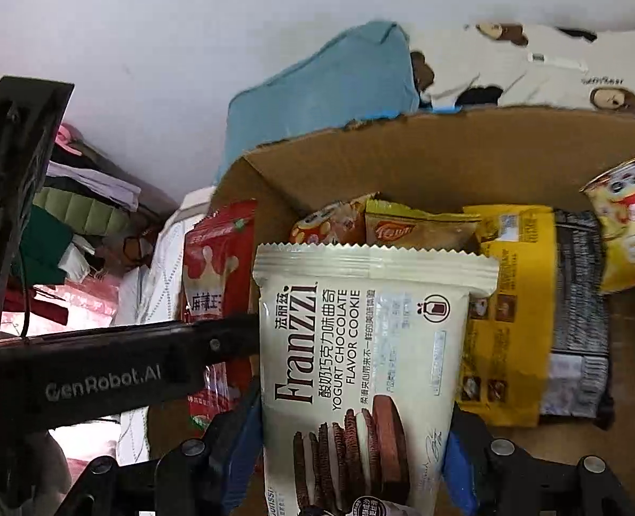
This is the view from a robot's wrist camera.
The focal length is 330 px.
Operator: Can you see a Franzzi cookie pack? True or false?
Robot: True.
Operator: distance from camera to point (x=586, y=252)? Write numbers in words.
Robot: Six inches.
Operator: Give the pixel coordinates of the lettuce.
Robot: No lettuce visible.
